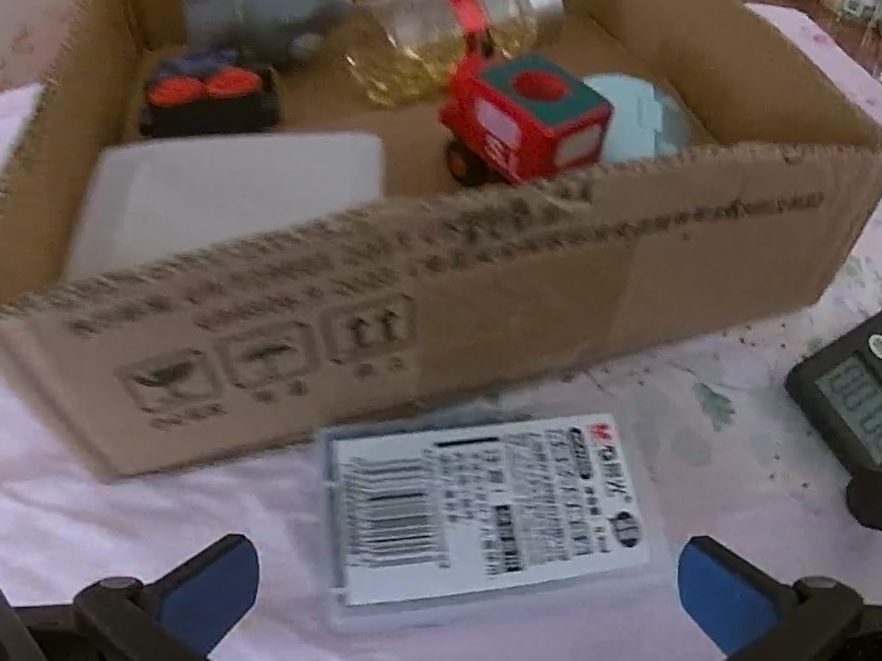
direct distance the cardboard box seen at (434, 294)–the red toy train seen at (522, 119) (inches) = 2.5
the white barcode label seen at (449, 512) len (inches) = 3.1
